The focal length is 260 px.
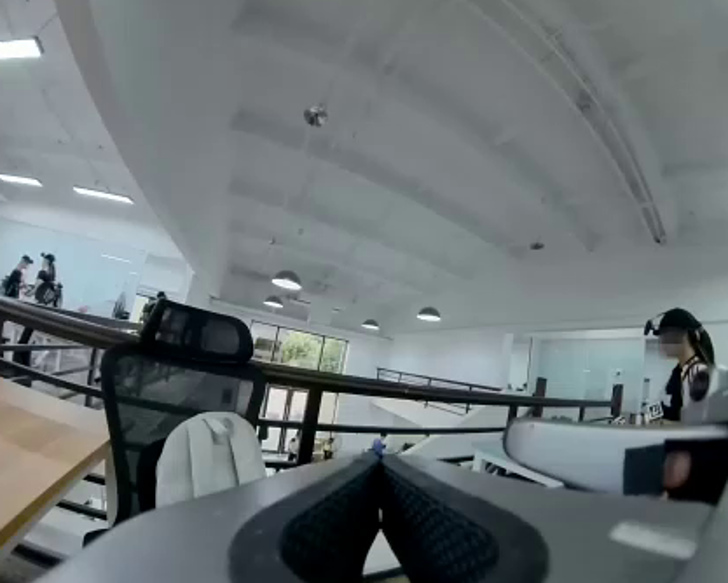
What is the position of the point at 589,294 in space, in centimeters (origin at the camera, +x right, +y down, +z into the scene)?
(421.2, -6.3, 405.4)

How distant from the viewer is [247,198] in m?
4.314

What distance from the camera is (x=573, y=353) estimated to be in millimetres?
4919

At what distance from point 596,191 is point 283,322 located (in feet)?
23.119

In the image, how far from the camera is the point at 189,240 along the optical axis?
340.7cm

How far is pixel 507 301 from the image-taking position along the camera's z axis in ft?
17.492

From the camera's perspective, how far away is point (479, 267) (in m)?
5.592

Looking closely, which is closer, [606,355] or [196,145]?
[196,145]

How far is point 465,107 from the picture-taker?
2399 mm

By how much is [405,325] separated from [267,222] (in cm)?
430.9

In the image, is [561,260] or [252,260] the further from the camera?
[252,260]

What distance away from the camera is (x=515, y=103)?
2.178 meters

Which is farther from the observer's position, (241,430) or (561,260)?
(561,260)

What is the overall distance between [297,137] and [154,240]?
350.6 cm

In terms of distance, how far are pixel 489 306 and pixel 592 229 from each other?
8.785ft

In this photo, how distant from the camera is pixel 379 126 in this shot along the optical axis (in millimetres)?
2885

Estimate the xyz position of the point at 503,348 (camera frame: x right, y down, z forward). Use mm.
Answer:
(3181, 1240, 5457)

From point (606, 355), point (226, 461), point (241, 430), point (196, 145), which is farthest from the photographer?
point (606, 355)

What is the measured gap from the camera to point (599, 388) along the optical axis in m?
4.203

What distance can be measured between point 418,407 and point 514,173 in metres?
5.766

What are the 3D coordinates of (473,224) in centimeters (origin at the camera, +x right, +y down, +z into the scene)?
(183.6, -116.2, 423.6)

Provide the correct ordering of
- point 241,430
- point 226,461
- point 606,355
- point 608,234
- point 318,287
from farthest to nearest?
point 318,287, point 606,355, point 608,234, point 241,430, point 226,461

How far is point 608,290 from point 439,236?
333.2 cm
